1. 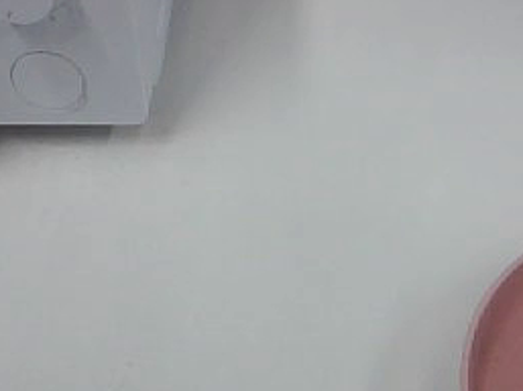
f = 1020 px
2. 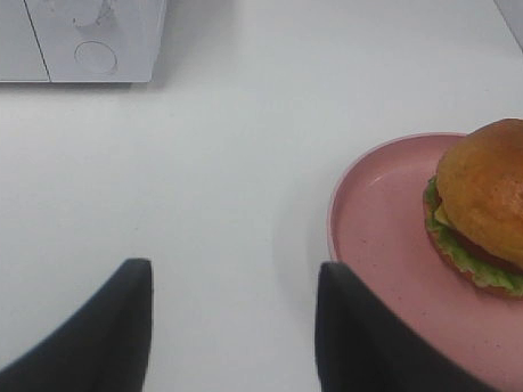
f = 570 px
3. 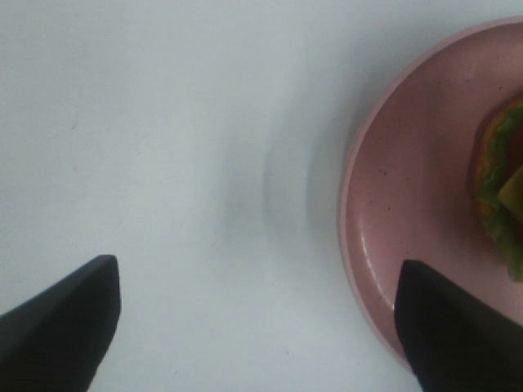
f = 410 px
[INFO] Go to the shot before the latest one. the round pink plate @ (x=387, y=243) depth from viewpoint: 0.417 m
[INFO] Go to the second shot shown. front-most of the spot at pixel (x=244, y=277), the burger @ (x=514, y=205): the burger @ (x=514, y=205)
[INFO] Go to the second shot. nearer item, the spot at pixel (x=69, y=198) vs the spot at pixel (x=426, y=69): the spot at pixel (x=69, y=198)
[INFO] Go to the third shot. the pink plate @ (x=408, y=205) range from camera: 0.229 m
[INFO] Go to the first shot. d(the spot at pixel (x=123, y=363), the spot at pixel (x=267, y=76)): 0.206 m
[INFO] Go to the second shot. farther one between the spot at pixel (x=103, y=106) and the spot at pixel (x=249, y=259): the spot at pixel (x=103, y=106)
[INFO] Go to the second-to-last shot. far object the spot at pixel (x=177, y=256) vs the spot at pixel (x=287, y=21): the spot at pixel (x=287, y=21)
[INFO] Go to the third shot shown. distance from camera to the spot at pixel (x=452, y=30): 0.230 m
